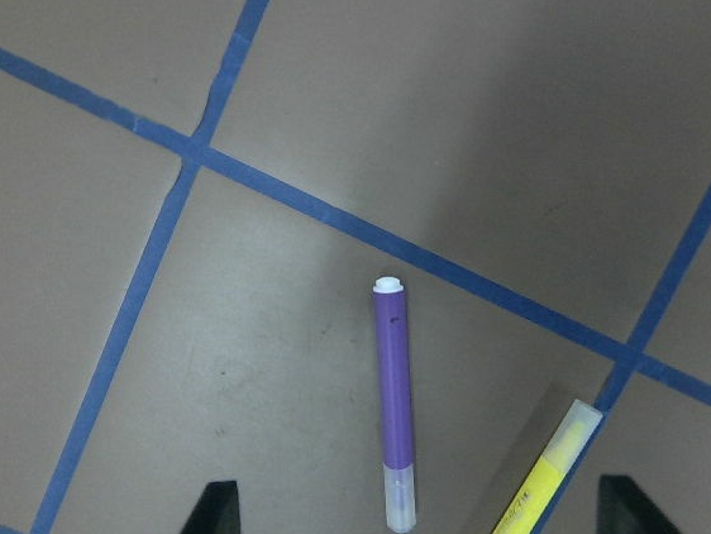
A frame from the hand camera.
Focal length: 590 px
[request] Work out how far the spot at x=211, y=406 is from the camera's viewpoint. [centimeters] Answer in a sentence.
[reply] Looking through the camera, the spot at x=211, y=406 is about 30.7 centimeters away.
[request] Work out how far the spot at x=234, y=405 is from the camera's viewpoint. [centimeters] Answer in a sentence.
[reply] Looking through the camera, the spot at x=234, y=405 is about 30.7 centimeters away.
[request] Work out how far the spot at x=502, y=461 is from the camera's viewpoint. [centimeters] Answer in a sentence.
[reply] Looking through the camera, the spot at x=502, y=461 is about 30.4 centimeters away.
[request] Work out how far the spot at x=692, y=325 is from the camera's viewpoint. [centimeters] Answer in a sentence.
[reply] Looking through the camera, the spot at x=692, y=325 is about 29.1 centimeters away.
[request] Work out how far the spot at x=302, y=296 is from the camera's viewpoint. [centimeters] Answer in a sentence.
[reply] Looking through the camera, the spot at x=302, y=296 is about 29.8 centimeters away.
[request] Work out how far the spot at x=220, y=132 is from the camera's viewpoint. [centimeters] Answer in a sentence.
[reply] Looking through the camera, the spot at x=220, y=132 is about 28.8 centimeters away.
